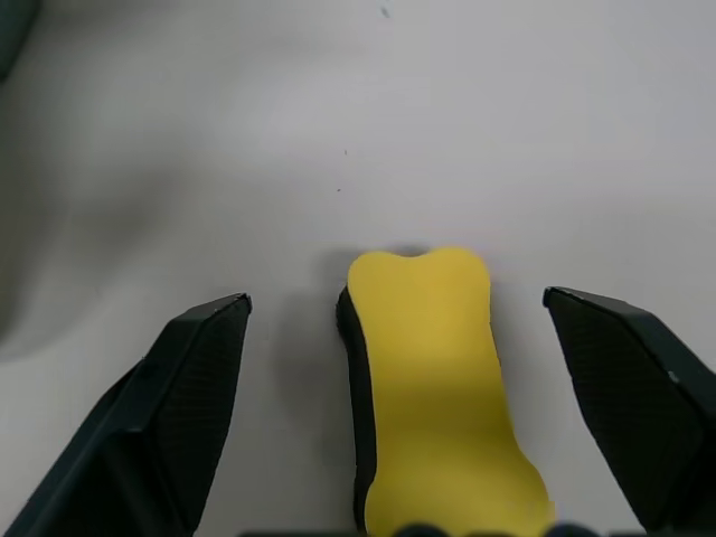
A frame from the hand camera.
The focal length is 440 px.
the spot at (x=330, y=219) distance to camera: 0.134 metres
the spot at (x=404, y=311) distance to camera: 0.106 metres
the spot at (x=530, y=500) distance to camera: 0.087 metres
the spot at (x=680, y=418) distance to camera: 0.062 metres
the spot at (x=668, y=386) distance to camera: 0.065 metres
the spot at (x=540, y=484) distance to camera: 0.089 metres
